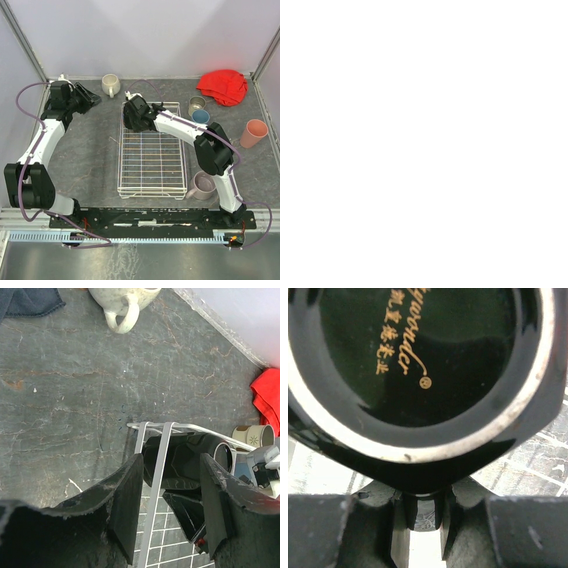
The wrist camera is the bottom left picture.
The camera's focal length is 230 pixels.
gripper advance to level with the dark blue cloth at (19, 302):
192 mm
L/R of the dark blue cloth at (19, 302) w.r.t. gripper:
Left
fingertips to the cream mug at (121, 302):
240 mm
